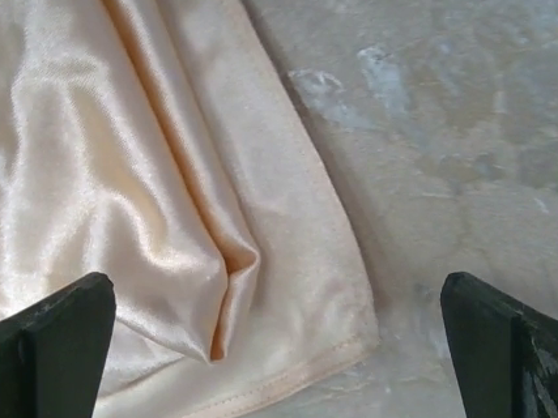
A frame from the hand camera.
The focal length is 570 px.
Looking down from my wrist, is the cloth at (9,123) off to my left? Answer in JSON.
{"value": true}
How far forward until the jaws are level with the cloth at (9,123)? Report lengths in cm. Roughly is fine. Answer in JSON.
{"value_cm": 6}
